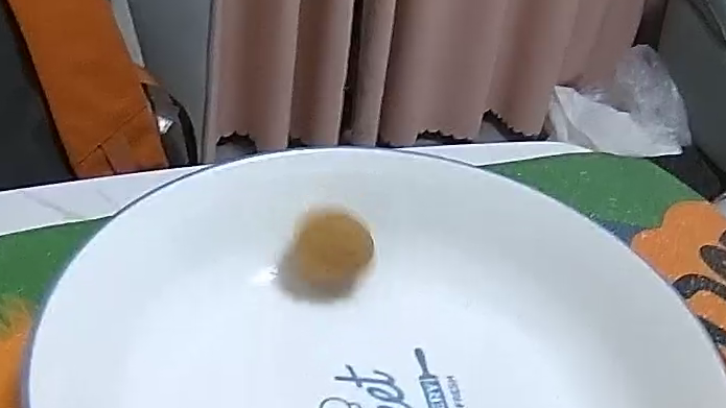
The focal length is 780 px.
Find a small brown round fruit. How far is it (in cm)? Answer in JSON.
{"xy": [330, 250], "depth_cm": 26.3}
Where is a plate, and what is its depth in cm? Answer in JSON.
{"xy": [533, 387], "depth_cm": 24.7}
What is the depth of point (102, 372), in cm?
20.9
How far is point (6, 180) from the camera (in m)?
0.477
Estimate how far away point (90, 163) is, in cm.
49.9
